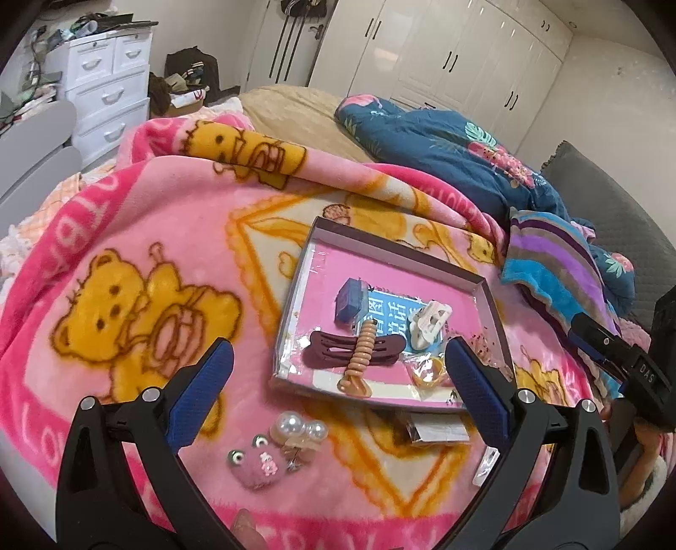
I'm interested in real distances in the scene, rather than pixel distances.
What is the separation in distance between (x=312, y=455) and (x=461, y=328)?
0.278m

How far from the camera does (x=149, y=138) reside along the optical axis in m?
0.300

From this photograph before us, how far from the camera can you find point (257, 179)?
41.8 cm

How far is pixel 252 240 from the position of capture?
32.8cm

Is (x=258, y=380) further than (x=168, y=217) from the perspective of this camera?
No

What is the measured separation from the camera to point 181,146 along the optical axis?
1.079 feet

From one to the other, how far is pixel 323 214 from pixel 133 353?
0.339 metres

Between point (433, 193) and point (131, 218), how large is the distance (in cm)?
57.5

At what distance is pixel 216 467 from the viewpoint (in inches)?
5.58

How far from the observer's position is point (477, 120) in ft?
7.005

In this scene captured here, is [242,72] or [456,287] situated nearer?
[456,287]

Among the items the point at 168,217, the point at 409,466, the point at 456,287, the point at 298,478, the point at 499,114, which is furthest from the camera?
the point at 499,114

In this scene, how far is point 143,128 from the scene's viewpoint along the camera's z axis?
0.950ft

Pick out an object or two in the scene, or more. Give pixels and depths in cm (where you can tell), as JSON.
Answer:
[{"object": "peach spiral clip", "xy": [362, 358], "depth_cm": 24.4}, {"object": "pink bear blanket", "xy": [140, 237], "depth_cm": 26.0}, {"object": "pink frog clip", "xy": [258, 463], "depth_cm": 14.3}, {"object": "pearl clip", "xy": [298, 427], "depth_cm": 17.6}, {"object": "yellow ring", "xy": [427, 370]}, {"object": "blue box", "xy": [349, 303], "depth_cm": 27.2}]

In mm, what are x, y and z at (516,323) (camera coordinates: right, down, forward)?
(340, 101, 403)

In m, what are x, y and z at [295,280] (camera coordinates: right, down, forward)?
(-0.045, 0.011, 0.273)

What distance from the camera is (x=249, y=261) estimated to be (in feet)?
0.994

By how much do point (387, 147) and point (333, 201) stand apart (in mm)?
324
